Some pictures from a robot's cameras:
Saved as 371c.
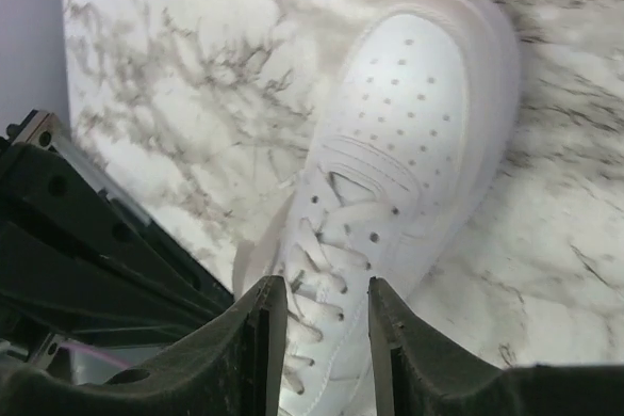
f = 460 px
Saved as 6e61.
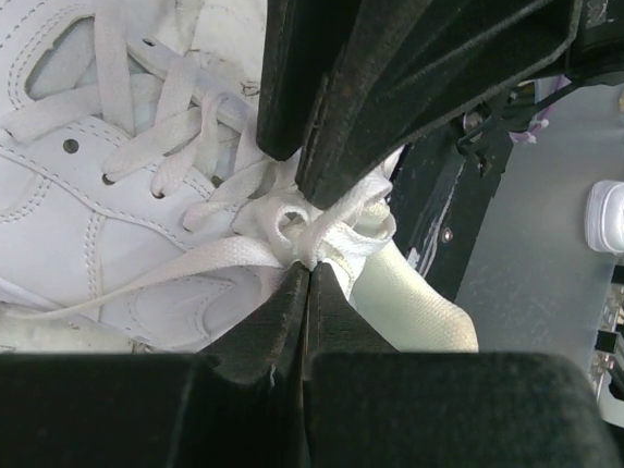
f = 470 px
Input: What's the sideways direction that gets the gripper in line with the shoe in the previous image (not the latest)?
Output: right
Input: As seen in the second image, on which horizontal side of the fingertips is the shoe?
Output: left
